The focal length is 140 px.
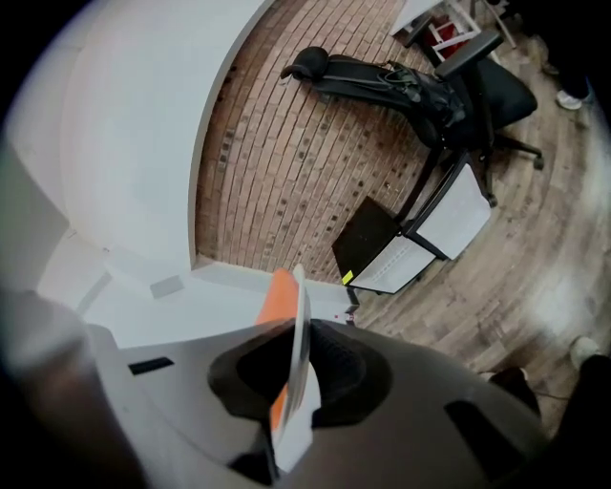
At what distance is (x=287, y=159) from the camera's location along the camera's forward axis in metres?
0.732

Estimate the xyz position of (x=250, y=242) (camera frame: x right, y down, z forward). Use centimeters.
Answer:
(-38.9, -1.4, 97.5)

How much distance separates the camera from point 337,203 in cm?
90.8

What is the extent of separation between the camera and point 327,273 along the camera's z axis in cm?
122.5

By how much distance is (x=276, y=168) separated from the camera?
29.63 inches

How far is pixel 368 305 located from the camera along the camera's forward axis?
114.9 centimetres

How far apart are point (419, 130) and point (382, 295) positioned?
3.606 feet

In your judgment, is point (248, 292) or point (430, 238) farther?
point (248, 292)

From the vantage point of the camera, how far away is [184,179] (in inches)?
22.48

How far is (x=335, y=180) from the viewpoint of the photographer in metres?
0.825

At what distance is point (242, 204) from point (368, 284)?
0.906 metres

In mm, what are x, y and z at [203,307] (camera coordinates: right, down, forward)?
(-712, 438, 840)

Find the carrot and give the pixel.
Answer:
[280,297]

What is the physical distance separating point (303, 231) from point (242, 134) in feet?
2.275

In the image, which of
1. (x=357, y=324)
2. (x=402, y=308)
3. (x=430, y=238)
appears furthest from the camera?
(x=357, y=324)

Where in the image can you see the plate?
[300,353]

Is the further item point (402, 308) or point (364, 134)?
point (402, 308)

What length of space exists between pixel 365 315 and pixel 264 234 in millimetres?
1067

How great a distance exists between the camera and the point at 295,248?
1.049 metres
